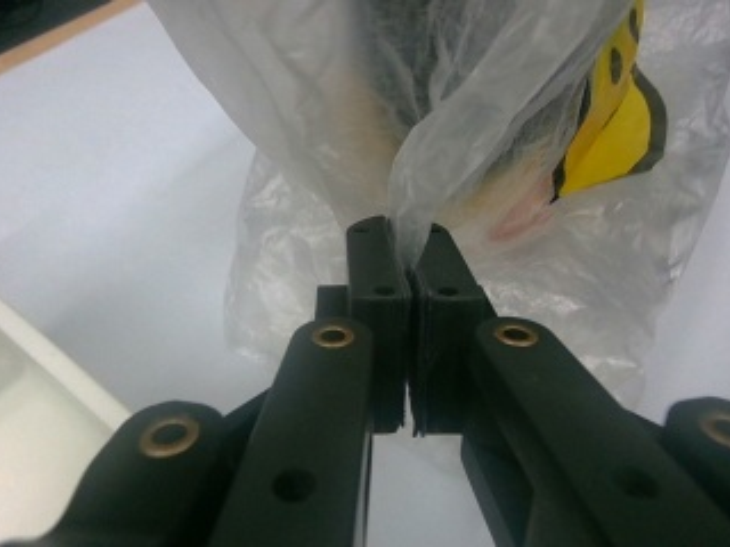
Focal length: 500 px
sensor-to-point (185, 411) distance:
6.2 cm
point (222, 370) camera depth:
18.6 cm
estimated 3D distance, point (222, 370) to point (115, 363):
4.2 cm
